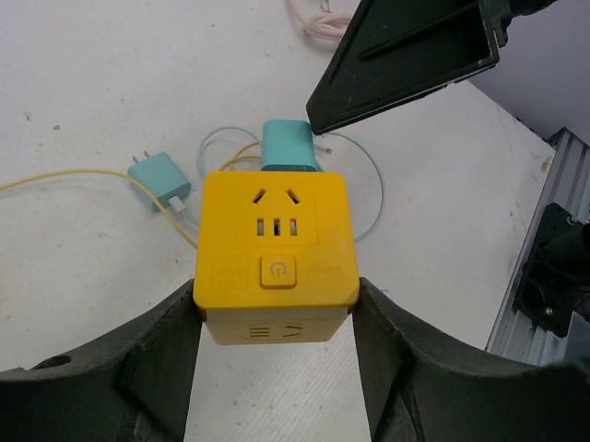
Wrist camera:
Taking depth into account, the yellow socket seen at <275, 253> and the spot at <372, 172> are 0.35 m apart.
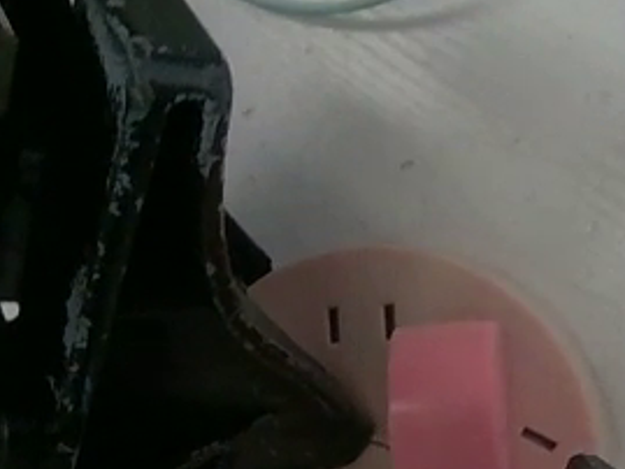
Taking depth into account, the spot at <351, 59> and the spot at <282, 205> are 0.04 m apart.
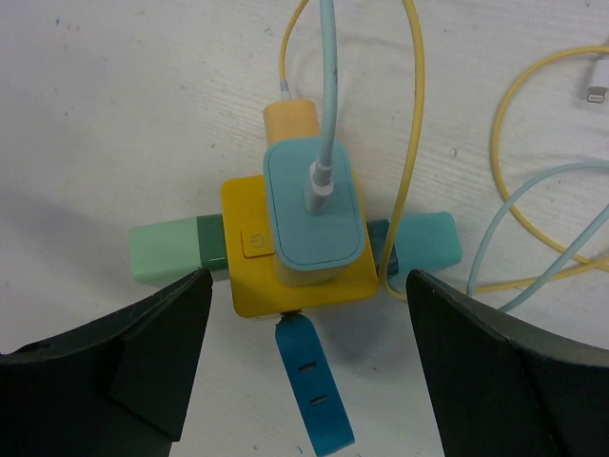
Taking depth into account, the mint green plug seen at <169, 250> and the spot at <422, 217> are 0.12 m apart.
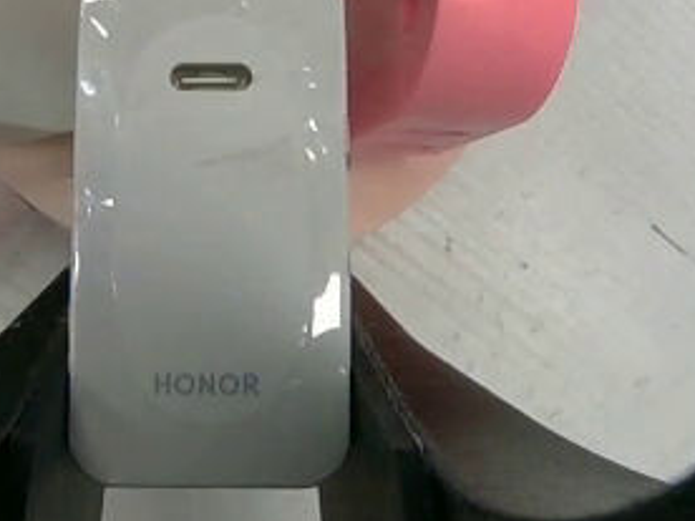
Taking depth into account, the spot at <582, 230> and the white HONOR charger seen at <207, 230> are 0.12 m apart.
